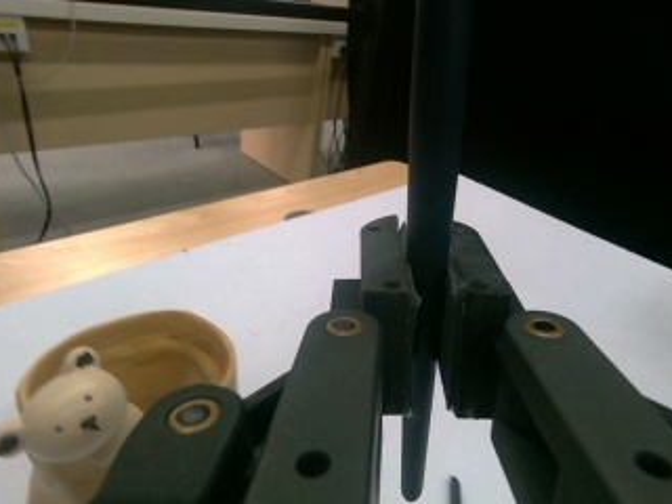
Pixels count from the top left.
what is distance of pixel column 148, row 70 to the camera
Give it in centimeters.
Looks like 142.7 cm.
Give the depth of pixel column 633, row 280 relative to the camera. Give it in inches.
I'd say 17.2 in.
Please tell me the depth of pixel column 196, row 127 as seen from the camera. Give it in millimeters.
The depth is 1631 mm.
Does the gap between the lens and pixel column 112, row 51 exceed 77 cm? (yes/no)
yes
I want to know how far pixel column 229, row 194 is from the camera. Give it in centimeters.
Depth: 199.6 cm.
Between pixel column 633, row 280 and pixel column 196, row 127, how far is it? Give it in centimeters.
Roughly 150.2 cm in a straight line.
